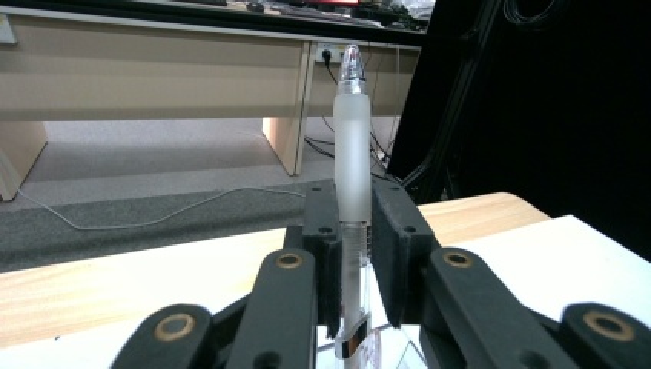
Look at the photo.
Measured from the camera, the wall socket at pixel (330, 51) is 1.50 metres away.
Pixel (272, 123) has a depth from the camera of 2.03 metres.
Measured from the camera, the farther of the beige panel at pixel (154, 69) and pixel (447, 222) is the beige panel at pixel (154, 69).
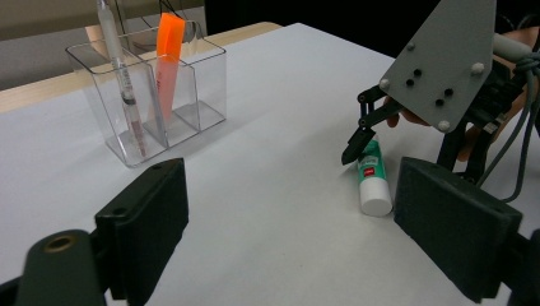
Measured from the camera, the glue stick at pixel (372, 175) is 0.26 metres away.
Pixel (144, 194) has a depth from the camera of 0.07 metres.
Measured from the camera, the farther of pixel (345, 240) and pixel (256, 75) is pixel (256, 75).
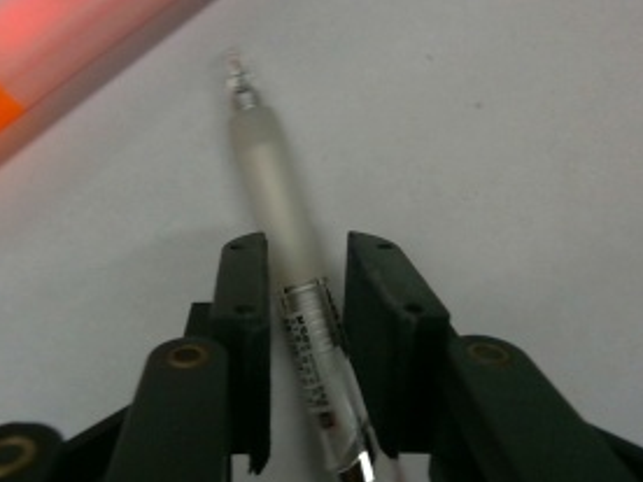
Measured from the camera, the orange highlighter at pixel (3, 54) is 0.10 metres away.
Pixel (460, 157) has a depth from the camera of 0.12 metres.
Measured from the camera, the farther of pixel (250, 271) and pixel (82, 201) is pixel (82, 201).
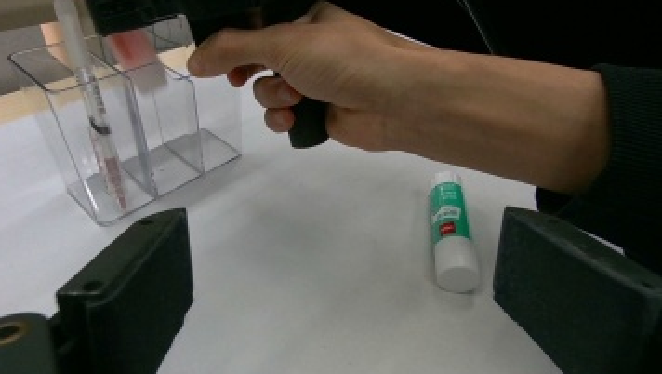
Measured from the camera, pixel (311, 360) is 0.21 metres away.
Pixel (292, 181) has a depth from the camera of 0.33 metres.
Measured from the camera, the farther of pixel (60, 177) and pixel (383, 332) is pixel (60, 177).
